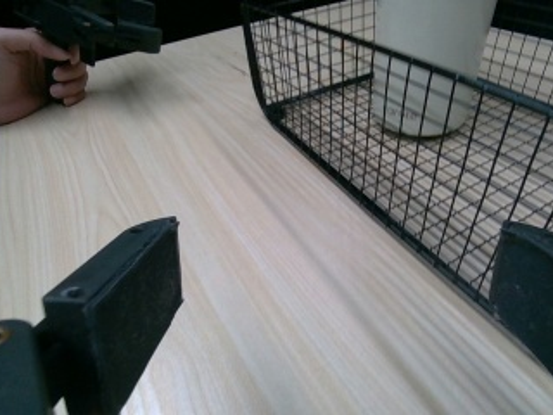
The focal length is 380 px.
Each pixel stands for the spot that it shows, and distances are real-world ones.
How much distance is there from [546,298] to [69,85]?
46.6cm

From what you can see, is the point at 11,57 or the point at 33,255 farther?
the point at 11,57

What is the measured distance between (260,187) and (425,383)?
168mm

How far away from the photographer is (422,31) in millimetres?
241

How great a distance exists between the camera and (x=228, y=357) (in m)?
0.178

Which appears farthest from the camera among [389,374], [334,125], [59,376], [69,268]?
[334,125]

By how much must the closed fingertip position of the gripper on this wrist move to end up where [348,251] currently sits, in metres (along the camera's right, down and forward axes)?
(0.027, 0.020, 0.109)

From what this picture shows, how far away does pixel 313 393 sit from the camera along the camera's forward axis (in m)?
0.161

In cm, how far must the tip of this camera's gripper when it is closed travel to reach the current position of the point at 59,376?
7.3

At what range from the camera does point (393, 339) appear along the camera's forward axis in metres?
0.175

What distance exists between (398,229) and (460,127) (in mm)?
135

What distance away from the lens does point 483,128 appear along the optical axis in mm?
303

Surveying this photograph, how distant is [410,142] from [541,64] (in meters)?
0.233

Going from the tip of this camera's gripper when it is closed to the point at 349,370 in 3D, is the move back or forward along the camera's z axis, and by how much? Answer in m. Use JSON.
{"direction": "forward", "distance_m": 0.055}

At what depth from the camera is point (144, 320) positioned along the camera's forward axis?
0.079 metres

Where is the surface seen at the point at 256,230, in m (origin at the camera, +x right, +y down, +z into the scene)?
(-0.012, 0.015, 0.242)

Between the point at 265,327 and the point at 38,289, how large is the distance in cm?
13.7

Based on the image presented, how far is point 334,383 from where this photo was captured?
6.42 inches

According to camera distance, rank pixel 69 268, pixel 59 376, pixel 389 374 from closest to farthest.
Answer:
pixel 59 376
pixel 389 374
pixel 69 268

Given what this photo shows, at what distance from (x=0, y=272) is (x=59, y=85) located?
0.818 ft

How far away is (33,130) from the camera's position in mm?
389

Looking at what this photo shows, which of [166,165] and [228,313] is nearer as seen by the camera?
[228,313]

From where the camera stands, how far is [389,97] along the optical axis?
0.933ft

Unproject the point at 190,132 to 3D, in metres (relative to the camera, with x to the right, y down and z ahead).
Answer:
(-0.078, -0.070, 0.352)

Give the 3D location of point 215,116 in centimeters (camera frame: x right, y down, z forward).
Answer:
(-5.9, -8.9, 37.2)

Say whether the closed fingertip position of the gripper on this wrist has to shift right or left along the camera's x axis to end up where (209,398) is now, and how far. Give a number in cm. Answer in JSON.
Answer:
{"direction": "left", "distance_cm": 4.4}
